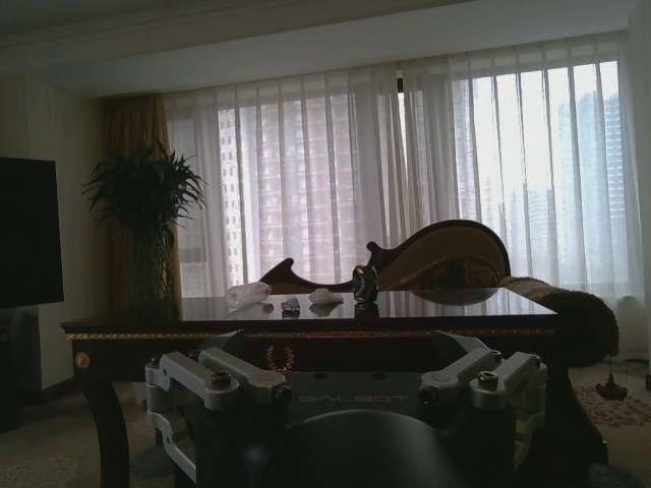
Input: What is the depth separation between the table @ [305, 329] and the point at [367, 301], the farther of the two?
Output: by 0.16 meters
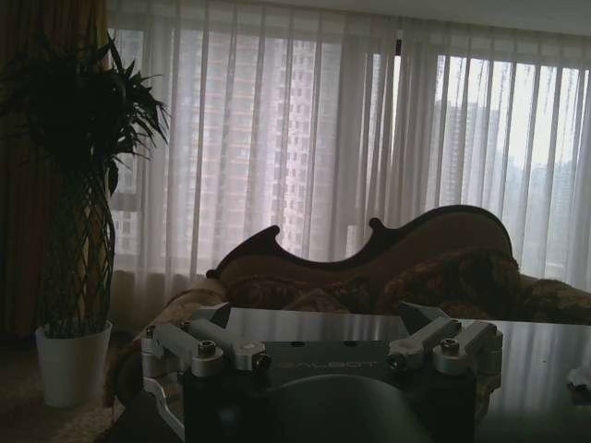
Input: What is the depth separation between the table @ [369, 325] and the point at [512, 280], the farther of the two?
Output: by 1.07 meters
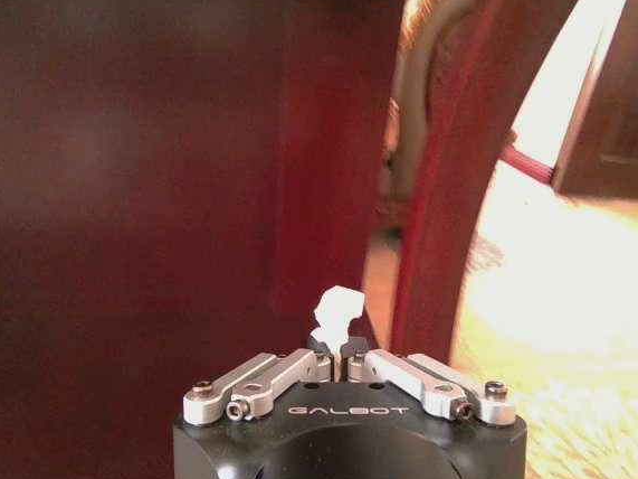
Input: What is the depth separation between the point at [455, 249] and the point at [191, 289], the farther of the two?
Output: by 0.34 meters
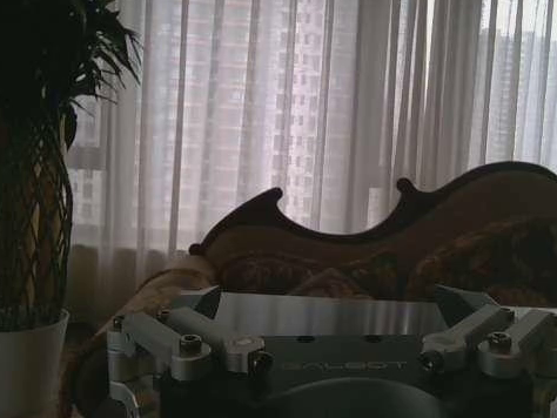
Input: What is the depth separation between the point at [464, 234] and the point at [462, 147], the farther of the two?
Output: by 0.74 meters
